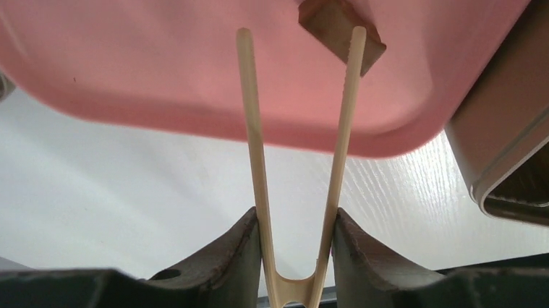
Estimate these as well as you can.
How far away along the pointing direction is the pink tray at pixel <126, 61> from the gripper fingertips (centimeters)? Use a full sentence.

For the fingertips to be even with the pink tray at pixel <126, 61>, the arm must advance 6.1 centimeters.

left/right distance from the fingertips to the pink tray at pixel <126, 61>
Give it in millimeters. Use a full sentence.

To line the gripper up with the pink tray at pixel <126, 61>, it needs to move 85 millimeters to the left.

